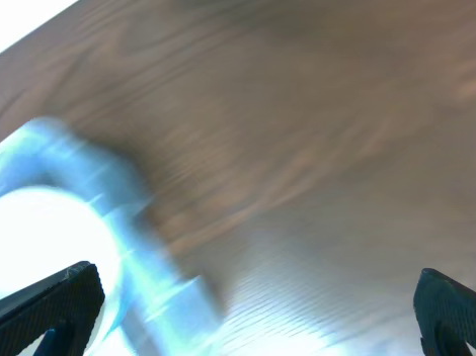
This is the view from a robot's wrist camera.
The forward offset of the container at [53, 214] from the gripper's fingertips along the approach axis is 203 mm.
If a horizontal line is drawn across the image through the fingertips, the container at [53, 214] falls above it.
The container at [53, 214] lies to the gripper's left.
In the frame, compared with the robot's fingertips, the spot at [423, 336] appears lower.
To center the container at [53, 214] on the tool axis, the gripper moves 199 mm to the left and 101 mm down.
